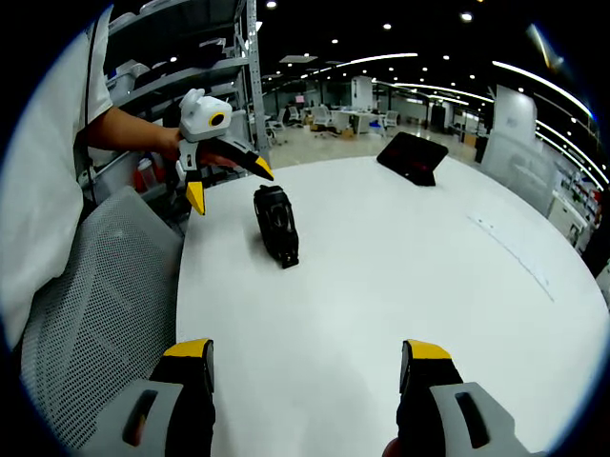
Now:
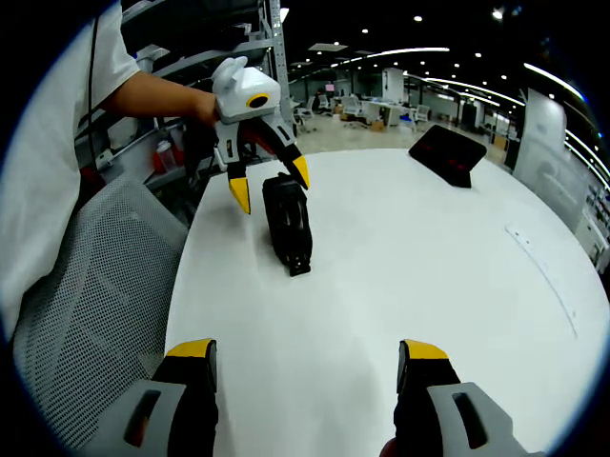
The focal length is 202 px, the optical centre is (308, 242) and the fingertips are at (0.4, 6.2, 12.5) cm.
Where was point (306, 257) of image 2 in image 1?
[294, 252]
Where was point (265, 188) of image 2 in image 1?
[256, 198]
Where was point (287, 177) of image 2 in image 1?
[272, 187]
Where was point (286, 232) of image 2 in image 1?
[277, 231]
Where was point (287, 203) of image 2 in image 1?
[277, 208]
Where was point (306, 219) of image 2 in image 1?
[292, 221]
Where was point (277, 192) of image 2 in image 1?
[267, 200]
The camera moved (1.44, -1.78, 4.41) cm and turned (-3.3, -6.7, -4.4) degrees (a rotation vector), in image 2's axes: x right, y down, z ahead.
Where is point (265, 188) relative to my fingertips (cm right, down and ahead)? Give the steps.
In image 1: (256, 198)
Lens distortion: small
Without the rotation = (256, 198) rotated by (3.3, 6.7, 4.4) degrees = (284, 184)
Shift in x = 284 - 265 = 19 px
Pixels from centre = 284 - 308 = -24 px
Depth = (focal length · move right - pixels from centre · move ahead) / shift = (202 · 1.44 - (-24) · 4.41) / 19 = (290.88 - (-105.84)) / 19 = 396.72 / 19 = 20.9 cm
Right of the camera ≈ -4.6 cm
Down from the camera ≈ -5.7 cm
From the fingertips = (right, down, depth) - fingertips = (-4.6, -5.7, 20.9) - (0.4, 6.2, 12.5) = (-5.0, -11.9, 8.4) cm
Between the fingers? no
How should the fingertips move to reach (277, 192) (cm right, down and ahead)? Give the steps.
In image 1: (267, 200)
Lens distortion: small
Without the rotation = (267, 200) rotated by (3.3, 6.7, 4.4) degrees = (294, 186)
Shift in x = 294 - 277 = 17 px
Pixels from centre = 294 - 308 = -14 px
Depth = (focal length · move right - pixels from centre · move ahead) / shift = (202 · 1.44 - (-14) · 4.41) / 17 = (290.88 - (-61.74)) / 17 = 352.62 / 17 = 20.7 cm
Right of the camera = (x - centre x) · depth / focal length = (277 - 308) · 20.7 / 202 = -3.2 cm
Down from the camera = (y - centre y) · depth / focal length = (192 - 242) · 20.7 / 202 = -5.1 cm
From the fingertips = (right, down, depth) - fingertips = (-3.2, -5.1, 20.7) - (0.4, 6.2, 12.5) = (-3.6, -11.3, 8.2) cm
Between the fingers? no
